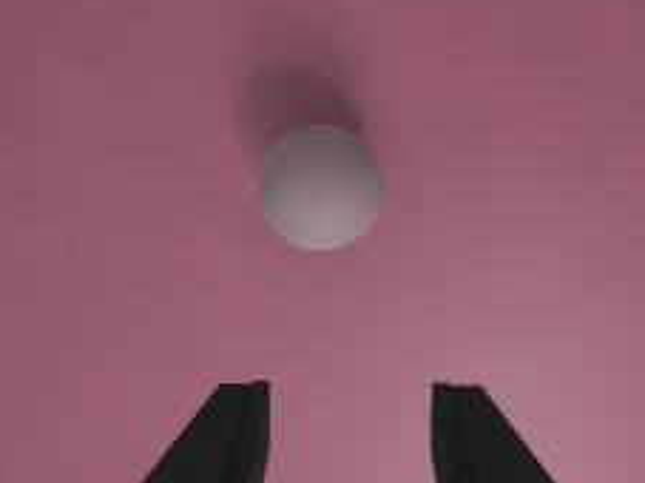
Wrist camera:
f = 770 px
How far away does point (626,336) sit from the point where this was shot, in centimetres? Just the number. 23.8
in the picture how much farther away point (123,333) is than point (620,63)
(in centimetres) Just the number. 3.4
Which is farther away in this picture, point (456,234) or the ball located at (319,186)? point (456,234)
